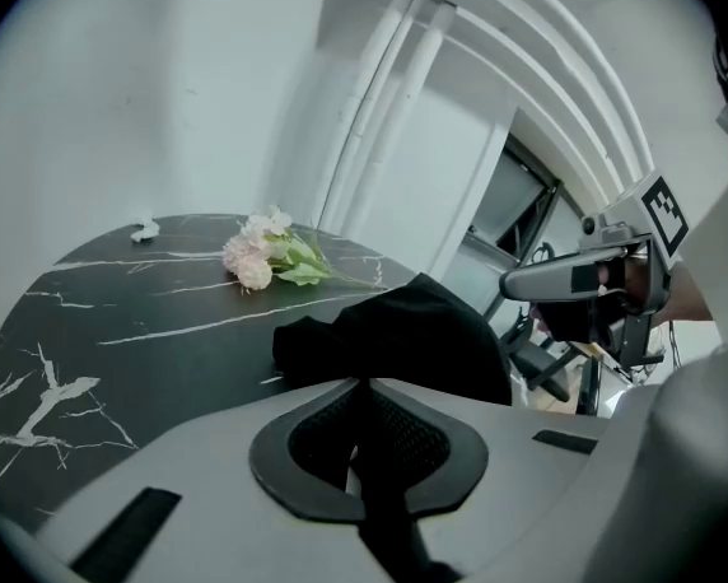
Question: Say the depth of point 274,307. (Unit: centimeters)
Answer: ~22.5 cm

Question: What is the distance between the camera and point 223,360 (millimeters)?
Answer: ~139 mm

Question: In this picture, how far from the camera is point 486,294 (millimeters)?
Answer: ~1686 mm

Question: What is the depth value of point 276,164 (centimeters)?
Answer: ~77.6 cm

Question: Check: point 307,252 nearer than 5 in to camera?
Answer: no

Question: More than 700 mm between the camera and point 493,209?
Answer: yes

